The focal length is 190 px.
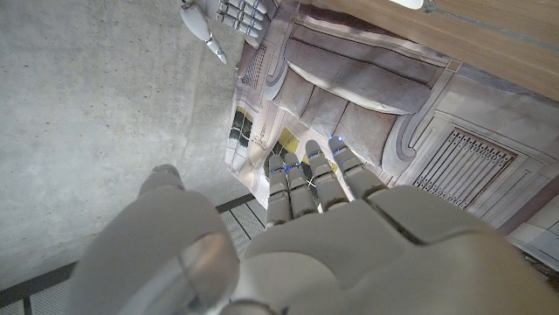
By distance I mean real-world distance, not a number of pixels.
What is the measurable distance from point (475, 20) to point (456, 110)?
308 mm

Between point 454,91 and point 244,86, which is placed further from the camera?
point 244,86

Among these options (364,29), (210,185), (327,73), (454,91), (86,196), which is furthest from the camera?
(210,185)

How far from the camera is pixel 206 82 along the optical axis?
101.4 cm

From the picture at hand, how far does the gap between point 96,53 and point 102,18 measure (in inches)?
4.24

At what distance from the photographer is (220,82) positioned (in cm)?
107.3

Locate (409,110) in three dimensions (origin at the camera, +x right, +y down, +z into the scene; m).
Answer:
(0.402, -0.147, 0.587)

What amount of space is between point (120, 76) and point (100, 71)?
0.191 ft

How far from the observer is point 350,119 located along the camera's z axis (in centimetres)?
68.8

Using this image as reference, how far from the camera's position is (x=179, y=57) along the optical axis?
0.855 meters

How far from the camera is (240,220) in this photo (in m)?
1.842

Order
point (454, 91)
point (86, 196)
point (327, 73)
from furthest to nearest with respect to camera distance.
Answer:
point (86, 196), point (327, 73), point (454, 91)

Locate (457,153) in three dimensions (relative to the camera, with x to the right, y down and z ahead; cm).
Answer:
(50.4, -2.6, 54.1)

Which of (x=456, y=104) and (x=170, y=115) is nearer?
(x=456, y=104)

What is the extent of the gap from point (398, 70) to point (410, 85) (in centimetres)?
5.7

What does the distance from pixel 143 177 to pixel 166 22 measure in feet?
2.403

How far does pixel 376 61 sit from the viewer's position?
0.629 m

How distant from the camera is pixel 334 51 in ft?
2.403

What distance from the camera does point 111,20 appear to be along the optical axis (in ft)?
2.120

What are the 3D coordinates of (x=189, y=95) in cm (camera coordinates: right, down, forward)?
(-43.9, -31.8, 99.2)

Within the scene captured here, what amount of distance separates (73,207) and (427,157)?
145.1 cm

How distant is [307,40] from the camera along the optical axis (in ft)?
2.575

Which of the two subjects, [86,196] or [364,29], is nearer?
[364,29]
